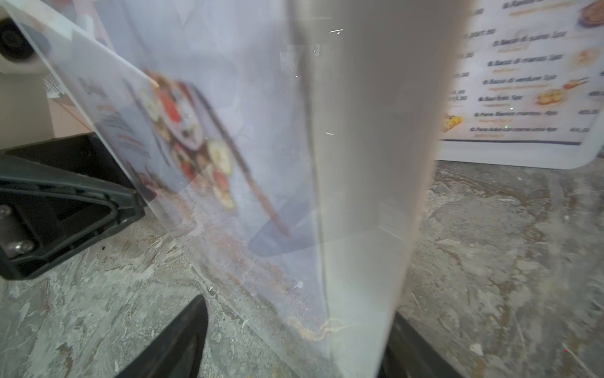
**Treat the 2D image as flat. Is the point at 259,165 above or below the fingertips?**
Above.

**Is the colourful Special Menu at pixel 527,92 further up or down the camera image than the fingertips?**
Up.

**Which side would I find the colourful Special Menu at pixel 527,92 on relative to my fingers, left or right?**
Right.

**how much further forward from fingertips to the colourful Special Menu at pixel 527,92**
About 112mm.

